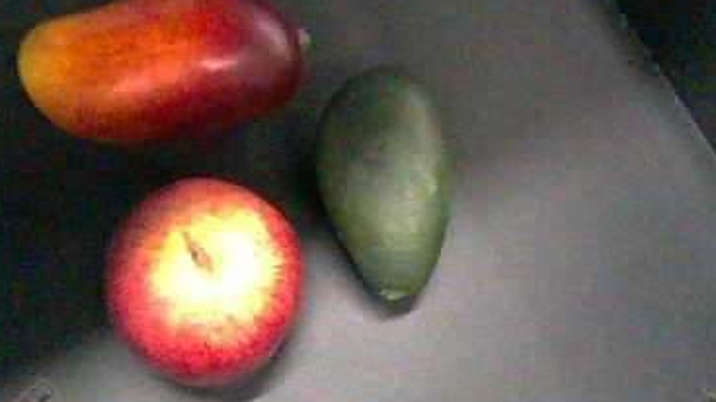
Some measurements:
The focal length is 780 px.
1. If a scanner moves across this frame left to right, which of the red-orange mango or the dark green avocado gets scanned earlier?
The red-orange mango.
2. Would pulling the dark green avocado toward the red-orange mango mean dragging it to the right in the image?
No.
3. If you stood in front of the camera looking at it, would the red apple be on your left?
No.
